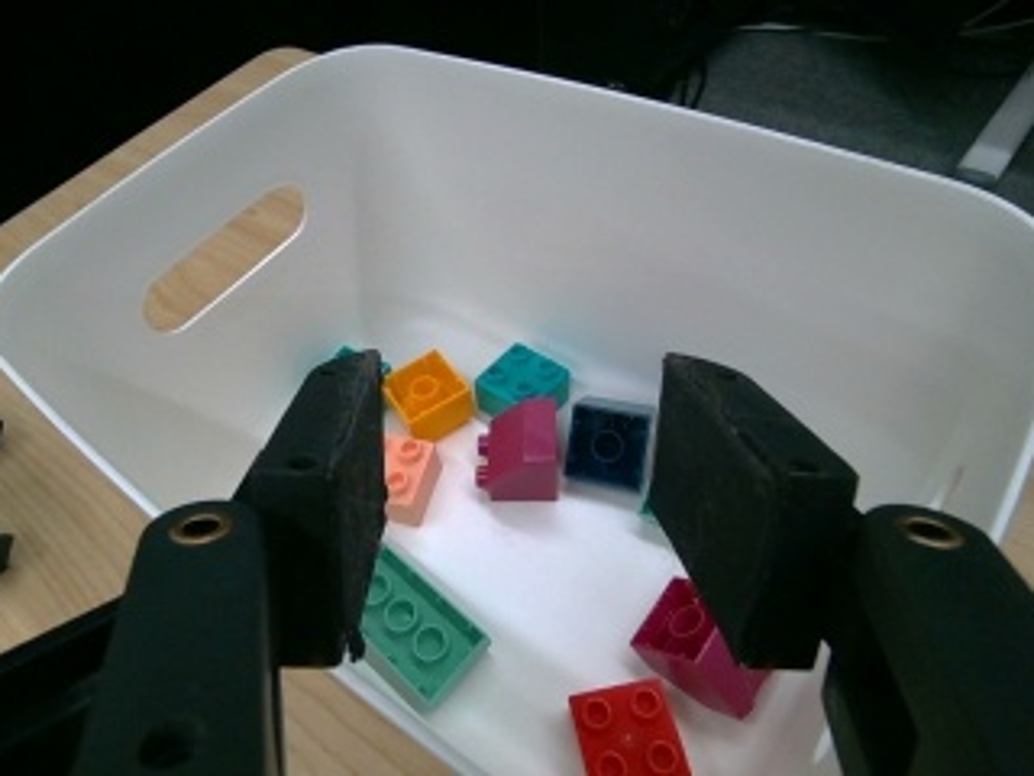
Order the dark blue brick near (609, 444) and the red brick near (628, 729) by distance to the camera: which is closest?
The red brick.
The orange brick near (428, 392): how wide (inches)?
1.3 inches.
Checking: how far is the pink brick near (408, 473) from my camera right now (inches)?
11.4 inches.
Depth-wise, the teal brick near (521, 376) or the green toy block: which comes first?
The green toy block.
